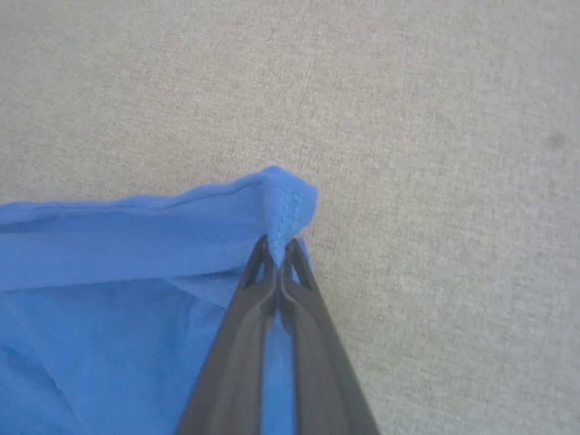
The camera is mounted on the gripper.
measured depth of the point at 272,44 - 0.203 meters
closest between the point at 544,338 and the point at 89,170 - the point at 544,338
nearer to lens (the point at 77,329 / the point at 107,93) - the point at 77,329
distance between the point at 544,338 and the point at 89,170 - 0.284 meters
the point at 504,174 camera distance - 0.175 meters
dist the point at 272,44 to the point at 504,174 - 0.165 meters
